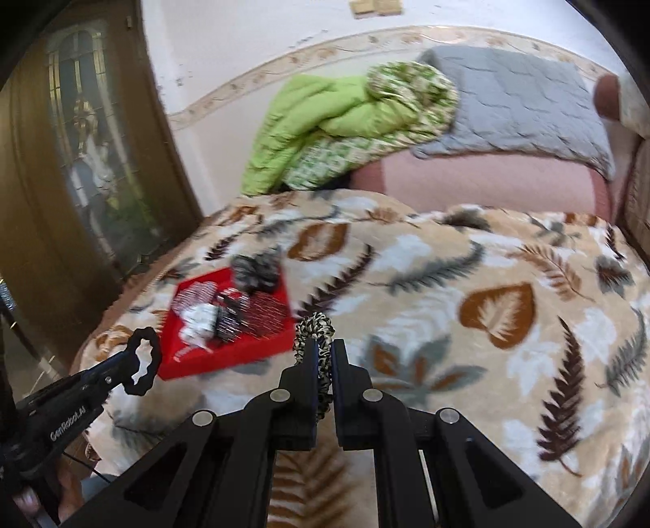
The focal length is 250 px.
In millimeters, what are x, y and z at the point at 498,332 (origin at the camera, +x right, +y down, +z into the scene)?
(237, 67, 268)

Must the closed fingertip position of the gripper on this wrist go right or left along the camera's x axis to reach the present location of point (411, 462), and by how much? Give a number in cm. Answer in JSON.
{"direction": "right", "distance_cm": 2.3}

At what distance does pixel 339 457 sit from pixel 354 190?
1.867ft

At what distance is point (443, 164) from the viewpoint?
1.636ft

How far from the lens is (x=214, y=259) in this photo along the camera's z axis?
0.606 metres

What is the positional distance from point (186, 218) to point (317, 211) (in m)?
0.823

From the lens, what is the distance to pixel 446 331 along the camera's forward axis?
29.3 centimetres

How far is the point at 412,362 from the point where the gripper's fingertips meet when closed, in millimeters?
191

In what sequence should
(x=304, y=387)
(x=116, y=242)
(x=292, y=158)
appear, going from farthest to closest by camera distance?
(x=116, y=242), (x=292, y=158), (x=304, y=387)

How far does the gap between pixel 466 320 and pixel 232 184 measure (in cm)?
115.0

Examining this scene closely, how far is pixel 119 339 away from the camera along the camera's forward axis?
0.389 metres

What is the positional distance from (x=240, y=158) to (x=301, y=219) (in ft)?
2.194

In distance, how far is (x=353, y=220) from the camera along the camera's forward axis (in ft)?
1.873

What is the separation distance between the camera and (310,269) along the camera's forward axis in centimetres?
47.9

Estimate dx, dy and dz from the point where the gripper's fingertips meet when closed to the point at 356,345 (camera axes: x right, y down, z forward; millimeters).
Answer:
(45, 46, 188)

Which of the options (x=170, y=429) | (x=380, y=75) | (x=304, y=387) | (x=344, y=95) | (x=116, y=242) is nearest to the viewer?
(x=304, y=387)

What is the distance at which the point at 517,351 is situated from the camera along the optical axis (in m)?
0.237

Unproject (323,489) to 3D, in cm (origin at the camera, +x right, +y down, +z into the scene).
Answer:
(0.3, 19.3, 17.3)

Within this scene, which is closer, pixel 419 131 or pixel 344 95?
pixel 419 131

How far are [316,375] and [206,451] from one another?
0.173 feet

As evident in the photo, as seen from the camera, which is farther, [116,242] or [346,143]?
[116,242]

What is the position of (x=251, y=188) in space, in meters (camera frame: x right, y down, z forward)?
(-0.227, -0.306, 0.759)

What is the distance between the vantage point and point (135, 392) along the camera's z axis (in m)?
0.139

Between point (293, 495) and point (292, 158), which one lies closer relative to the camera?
point (293, 495)

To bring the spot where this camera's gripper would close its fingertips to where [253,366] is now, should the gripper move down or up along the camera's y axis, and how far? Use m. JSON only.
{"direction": "down", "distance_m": 0.079}

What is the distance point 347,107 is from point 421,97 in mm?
203

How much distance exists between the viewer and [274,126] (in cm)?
66.8
